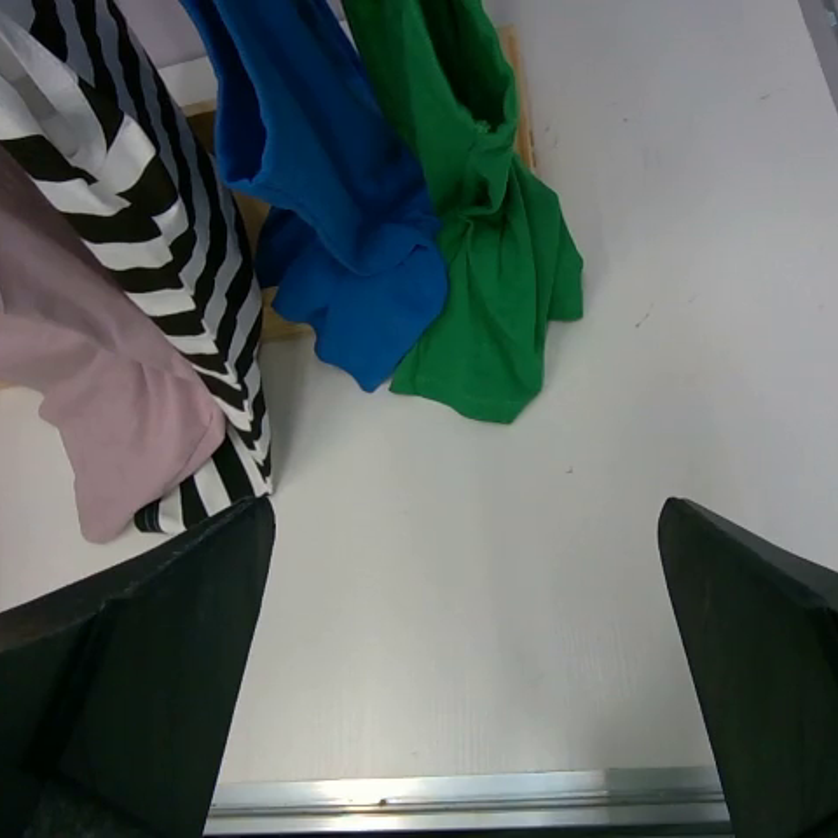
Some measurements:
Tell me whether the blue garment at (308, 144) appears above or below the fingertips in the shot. above
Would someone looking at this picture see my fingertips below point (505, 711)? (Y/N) N
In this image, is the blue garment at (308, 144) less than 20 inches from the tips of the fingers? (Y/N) Y
